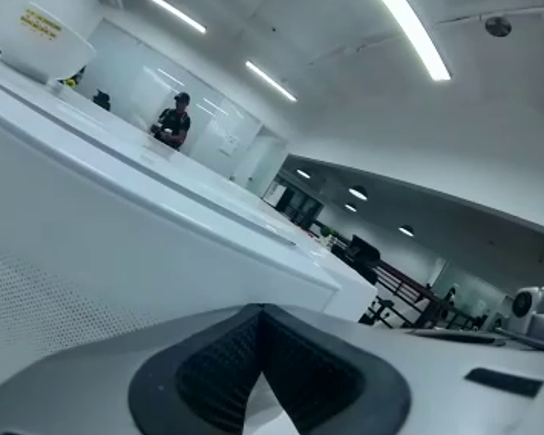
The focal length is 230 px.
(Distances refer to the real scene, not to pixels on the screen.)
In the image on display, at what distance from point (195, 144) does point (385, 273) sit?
635.8 centimetres

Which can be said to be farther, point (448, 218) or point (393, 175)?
point (448, 218)

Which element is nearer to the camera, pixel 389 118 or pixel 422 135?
pixel 422 135

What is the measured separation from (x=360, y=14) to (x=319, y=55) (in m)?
1.49

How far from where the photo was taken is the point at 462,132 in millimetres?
2533

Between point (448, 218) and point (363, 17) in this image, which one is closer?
point (363, 17)

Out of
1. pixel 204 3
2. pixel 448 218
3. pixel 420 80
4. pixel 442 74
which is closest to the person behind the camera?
pixel 442 74

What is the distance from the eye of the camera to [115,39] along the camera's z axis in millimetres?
3359

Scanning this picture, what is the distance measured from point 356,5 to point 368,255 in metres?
3.19

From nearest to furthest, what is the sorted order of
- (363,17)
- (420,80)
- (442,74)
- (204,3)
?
(442,74) < (363,17) < (420,80) < (204,3)

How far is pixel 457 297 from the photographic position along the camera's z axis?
18.731ft

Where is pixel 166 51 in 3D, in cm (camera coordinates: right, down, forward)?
(-221.0, -346.7, 384.7)

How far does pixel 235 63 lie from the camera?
446.3 cm

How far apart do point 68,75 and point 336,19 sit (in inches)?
158.50

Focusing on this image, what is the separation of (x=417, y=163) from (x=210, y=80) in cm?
434.0

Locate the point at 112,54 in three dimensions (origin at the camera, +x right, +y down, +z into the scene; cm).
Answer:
(-326.9, -329.9, 344.4)

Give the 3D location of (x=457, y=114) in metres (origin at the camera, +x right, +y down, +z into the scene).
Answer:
(2.652, -1.393, 2.604)

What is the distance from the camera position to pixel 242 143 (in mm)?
5179

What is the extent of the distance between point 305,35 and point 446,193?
11.503ft

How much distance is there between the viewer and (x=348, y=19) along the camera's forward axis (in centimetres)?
260.9

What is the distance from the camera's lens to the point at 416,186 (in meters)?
2.98

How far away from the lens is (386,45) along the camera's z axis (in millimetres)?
2661

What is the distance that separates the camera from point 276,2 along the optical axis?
2.88 meters
